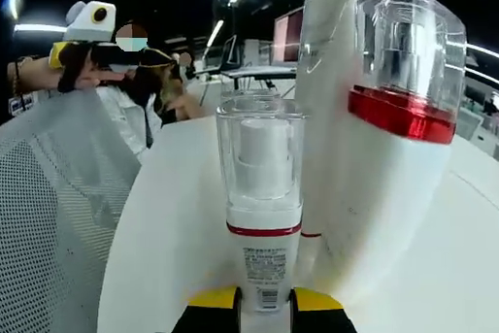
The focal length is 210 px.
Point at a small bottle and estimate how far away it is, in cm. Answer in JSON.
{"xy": [260, 126], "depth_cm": 5.2}
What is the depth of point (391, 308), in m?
0.114
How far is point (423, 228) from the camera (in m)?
0.178
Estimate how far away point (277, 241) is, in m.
0.072
